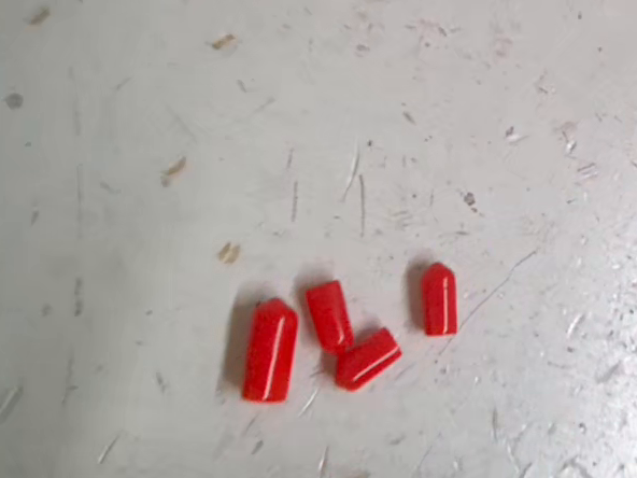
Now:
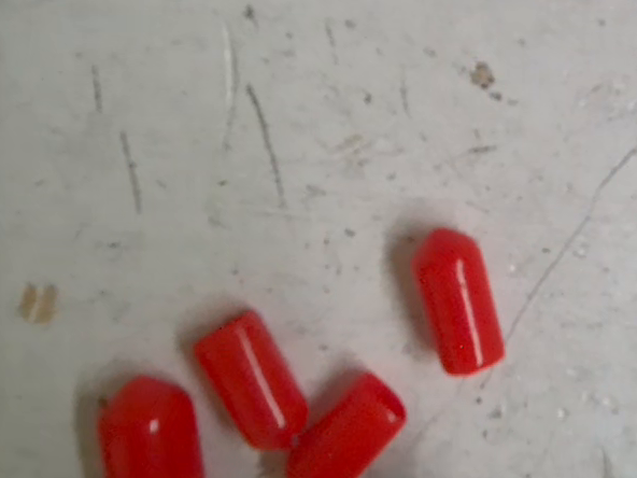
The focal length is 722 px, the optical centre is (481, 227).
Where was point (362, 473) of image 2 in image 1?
[370, 381]
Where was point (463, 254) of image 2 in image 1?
[447, 275]
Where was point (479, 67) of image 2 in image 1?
[469, 194]
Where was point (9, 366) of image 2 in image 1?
[204, 281]
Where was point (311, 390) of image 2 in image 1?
[356, 329]
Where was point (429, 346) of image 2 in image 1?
[418, 323]
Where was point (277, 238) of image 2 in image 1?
[355, 250]
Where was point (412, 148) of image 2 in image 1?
[430, 223]
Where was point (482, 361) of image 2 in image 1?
[446, 330]
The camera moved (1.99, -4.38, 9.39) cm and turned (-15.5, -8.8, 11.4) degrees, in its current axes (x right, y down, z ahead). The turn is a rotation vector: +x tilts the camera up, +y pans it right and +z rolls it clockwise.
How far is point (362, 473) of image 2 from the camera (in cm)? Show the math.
Same point in image 1: (370, 381)
Lens distortion: small, but non-square pixels can throw off triangulation
Depth by eye ≈ 9.9 cm
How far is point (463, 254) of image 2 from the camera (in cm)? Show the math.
Same point in image 1: (447, 275)
Lens distortion: small
Without the rotation = (447, 275) rotated by (15.5, 8.8, -11.4) degrees = (549, 73)
Disparity in y = 73 - 254 = -181 px
Pixels from centre = 73 - 227 = -154 px
Depth = (focal length × move down - pixels from centre × move ahead) / disparity = (722 × (-4.38) - (-154) × 9.39) / (-181) = (-3162.36 - (-1446.06)) / (-181) = -1716.3 / (-181) = 9.5 cm
